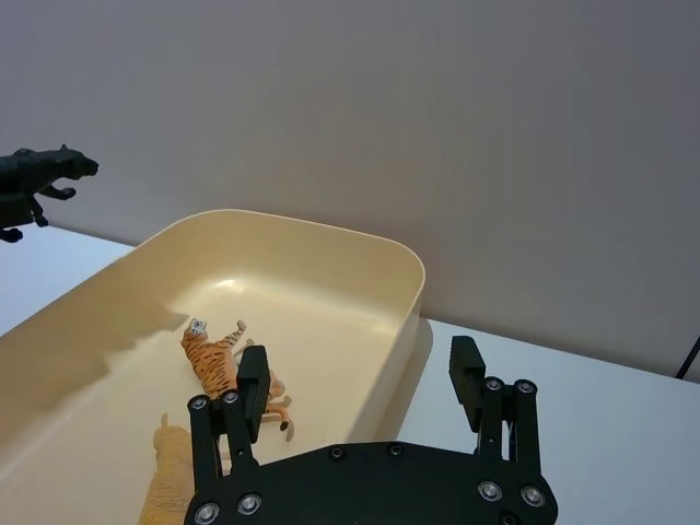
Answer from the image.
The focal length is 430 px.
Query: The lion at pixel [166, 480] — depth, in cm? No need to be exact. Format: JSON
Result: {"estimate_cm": 26}
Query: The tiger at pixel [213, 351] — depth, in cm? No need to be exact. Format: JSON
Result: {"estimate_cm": 35}
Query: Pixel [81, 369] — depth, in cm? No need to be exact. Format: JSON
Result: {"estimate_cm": 34}
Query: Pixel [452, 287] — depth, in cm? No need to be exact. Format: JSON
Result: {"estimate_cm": 36}
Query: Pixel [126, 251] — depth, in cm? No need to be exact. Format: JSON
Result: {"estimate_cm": 54}
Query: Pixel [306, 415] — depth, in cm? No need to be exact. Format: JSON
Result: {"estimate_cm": 32}
